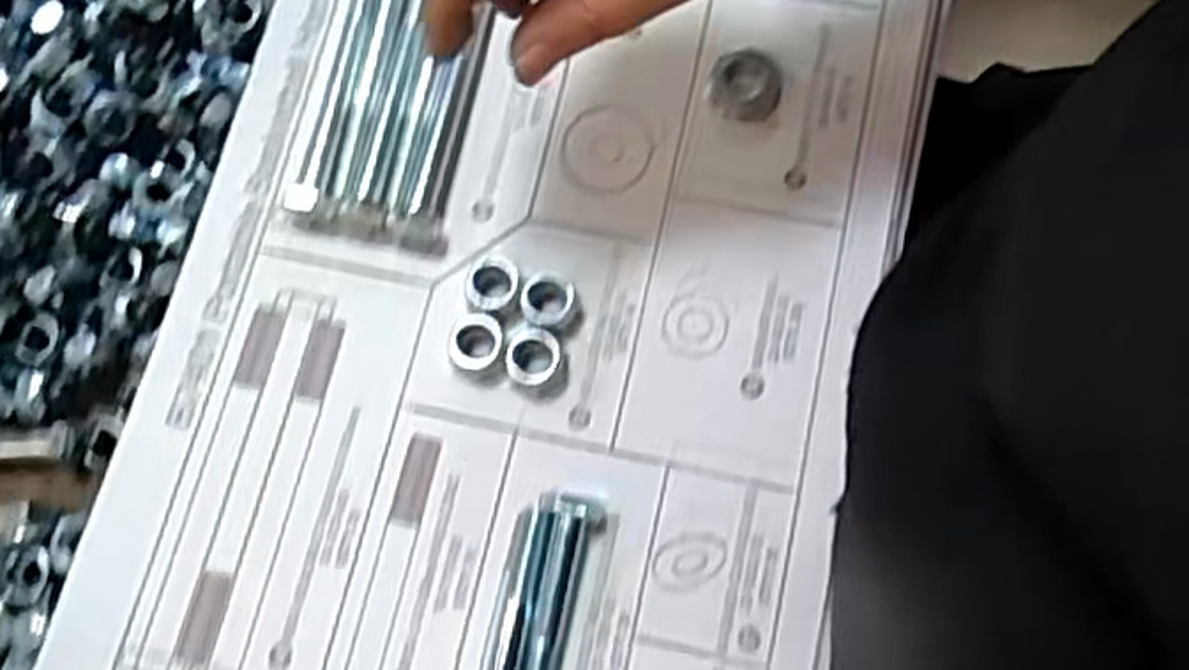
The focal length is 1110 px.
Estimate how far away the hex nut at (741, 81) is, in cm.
37.2
